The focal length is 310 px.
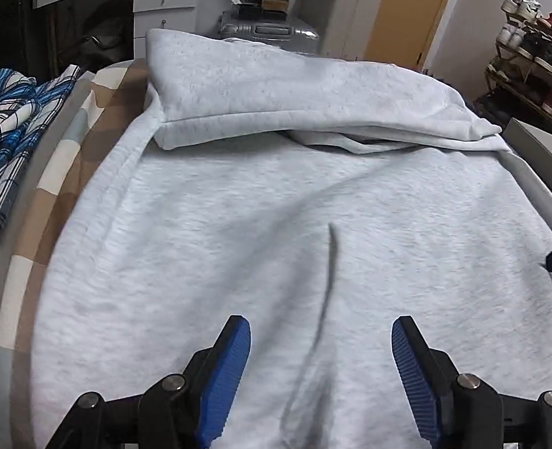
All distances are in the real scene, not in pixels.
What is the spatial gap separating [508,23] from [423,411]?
6.295 ft

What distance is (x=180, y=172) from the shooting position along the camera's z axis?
0.220 metres

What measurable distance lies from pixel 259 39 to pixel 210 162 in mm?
1258

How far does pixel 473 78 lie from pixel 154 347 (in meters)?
2.300

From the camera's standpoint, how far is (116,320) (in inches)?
5.44

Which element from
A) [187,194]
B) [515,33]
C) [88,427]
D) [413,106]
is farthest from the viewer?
[515,33]

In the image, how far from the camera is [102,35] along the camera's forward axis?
1.234 meters

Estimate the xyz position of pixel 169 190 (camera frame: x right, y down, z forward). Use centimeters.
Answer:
(-7.4, -2.4, 20.6)

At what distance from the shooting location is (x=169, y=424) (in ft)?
0.185

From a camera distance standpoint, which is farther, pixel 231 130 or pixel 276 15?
pixel 276 15

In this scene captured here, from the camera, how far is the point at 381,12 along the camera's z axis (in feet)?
5.564

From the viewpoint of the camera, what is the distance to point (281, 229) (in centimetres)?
18.7

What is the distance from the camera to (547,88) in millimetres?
952

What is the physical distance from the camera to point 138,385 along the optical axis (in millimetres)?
116

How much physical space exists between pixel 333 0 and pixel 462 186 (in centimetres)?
153.2

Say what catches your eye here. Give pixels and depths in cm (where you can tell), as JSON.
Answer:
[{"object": "silver suitcase", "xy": [271, 31], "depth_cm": 119.8}, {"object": "big light grey sweatshirt", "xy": [300, 225]}, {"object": "shoe rack", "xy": [549, 61], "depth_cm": 85.8}]

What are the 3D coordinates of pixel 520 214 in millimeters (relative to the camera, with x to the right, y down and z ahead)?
(246, -17, 242)

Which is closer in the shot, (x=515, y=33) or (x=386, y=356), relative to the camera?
(x=386, y=356)
